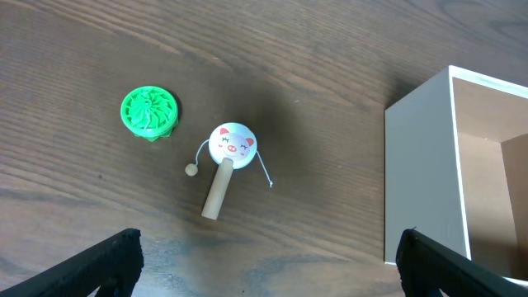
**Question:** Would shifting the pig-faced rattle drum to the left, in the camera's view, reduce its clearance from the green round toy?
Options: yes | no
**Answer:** yes

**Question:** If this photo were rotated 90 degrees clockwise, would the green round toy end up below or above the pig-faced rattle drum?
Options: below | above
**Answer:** above

